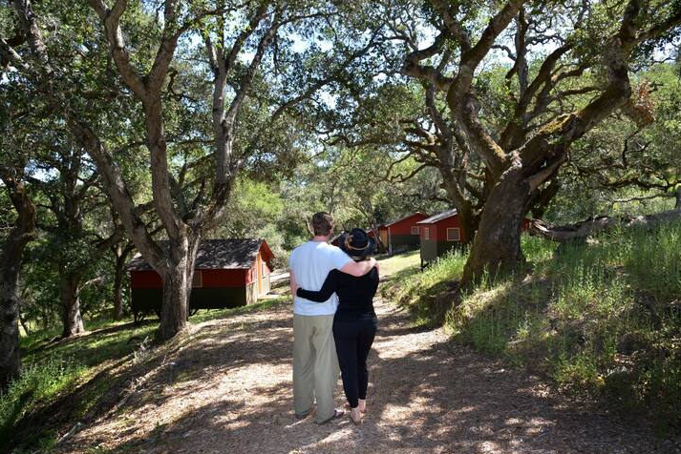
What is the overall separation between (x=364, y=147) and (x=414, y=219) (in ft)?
92.9

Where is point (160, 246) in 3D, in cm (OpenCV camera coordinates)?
(-415, 45, 1122)

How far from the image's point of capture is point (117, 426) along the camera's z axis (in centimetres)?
651

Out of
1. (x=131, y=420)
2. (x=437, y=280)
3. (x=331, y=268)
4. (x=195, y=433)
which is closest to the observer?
(x=331, y=268)

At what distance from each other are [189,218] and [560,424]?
9745 mm

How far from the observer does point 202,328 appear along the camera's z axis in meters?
11.8

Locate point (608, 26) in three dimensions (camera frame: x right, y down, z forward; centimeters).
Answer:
(532, -399, 964)

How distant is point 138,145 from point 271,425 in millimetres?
11954

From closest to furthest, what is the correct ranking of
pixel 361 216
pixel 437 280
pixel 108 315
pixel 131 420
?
pixel 131 420 < pixel 437 280 < pixel 108 315 < pixel 361 216

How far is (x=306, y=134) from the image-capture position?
16006mm

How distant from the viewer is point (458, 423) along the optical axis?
16.0 feet

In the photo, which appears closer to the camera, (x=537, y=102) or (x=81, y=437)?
(x=81, y=437)

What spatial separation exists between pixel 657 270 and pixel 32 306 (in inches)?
1335

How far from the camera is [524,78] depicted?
1427 centimetres

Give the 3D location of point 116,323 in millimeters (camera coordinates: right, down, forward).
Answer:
(-11462, 4949, 24803)

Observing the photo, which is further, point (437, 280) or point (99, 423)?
point (437, 280)

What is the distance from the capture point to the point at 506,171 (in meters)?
9.46

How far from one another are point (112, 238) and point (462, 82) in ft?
50.3

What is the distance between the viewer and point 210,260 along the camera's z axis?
24.1 meters

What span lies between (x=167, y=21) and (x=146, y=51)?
13.9 feet

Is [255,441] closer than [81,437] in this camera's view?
Yes

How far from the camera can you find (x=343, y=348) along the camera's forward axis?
4.61 meters

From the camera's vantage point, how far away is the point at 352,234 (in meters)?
4.59
